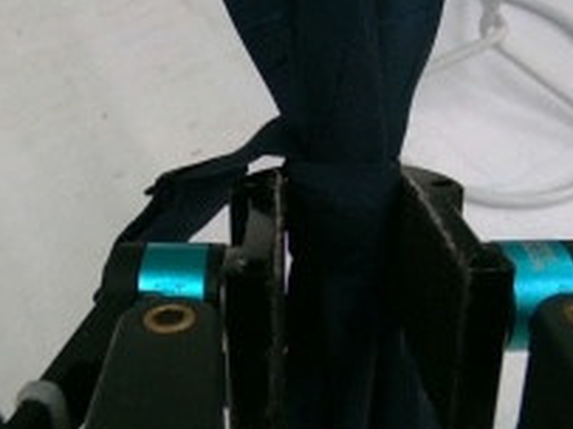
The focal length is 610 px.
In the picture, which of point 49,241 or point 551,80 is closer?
point 49,241

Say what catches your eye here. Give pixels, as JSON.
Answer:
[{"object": "dark blue bow tie", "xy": [328, 15]}]

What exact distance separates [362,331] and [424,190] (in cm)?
2.9

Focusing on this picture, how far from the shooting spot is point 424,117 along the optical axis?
0.902 feet

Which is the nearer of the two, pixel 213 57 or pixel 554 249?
pixel 554 249

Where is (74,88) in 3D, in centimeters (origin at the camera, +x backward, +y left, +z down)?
(-27.0, 9.4, -5.6)

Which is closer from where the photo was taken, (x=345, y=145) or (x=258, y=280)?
(x=258, y=280)

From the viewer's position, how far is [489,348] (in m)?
0.082

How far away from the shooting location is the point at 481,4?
12.49 inches

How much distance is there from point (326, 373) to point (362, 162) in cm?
3.9

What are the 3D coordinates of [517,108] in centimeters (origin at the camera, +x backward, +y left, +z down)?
(-28.1, -10.6, -4.9)

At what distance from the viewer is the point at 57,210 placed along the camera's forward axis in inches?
9.37

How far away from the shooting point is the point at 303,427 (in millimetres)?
116

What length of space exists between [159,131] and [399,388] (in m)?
0.175

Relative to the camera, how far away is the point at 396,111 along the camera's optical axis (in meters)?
0.111

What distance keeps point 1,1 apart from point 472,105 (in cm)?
23.3

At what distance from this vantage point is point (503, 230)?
0.247 m

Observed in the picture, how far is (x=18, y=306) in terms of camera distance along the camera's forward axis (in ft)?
0.712
